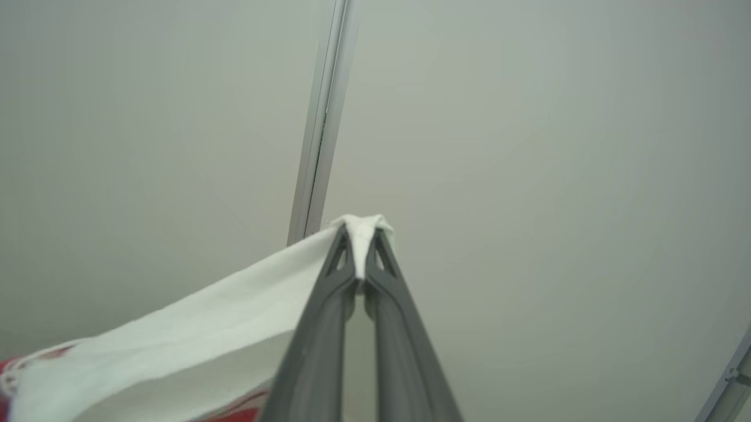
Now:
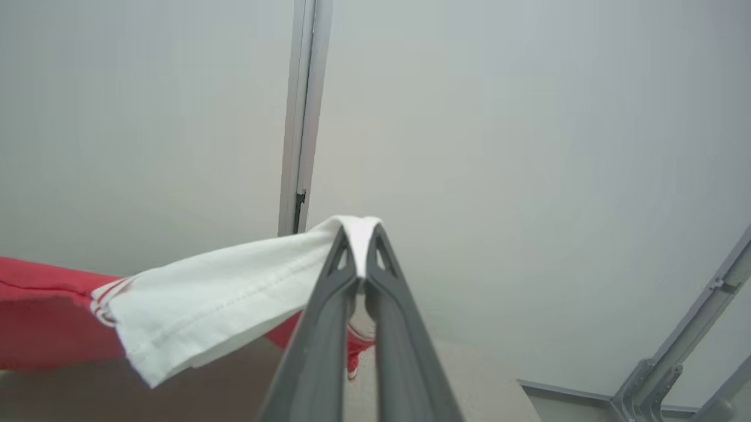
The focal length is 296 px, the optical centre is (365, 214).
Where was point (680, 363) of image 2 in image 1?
out of view
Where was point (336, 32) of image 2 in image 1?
[351, 122]
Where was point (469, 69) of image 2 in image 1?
[471, 159]
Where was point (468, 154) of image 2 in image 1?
[471, 235]
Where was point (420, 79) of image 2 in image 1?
[426, 165]
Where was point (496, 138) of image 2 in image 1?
[498, 222]
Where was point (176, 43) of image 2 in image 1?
[206, 122]
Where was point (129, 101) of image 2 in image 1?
[155, 169]
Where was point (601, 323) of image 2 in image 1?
[613, 415]
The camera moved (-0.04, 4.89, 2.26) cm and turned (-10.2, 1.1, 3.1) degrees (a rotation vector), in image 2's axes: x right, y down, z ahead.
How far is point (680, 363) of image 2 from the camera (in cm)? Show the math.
Same point in image 1: out of view, so can't triangulate
Estimated depth ≈ 72.1 cm
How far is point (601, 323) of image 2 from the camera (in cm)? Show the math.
Same point in image 1: (613, 415)
Lens distortion: too large to triangulate
Estimated depth ≈ 76.2 cm
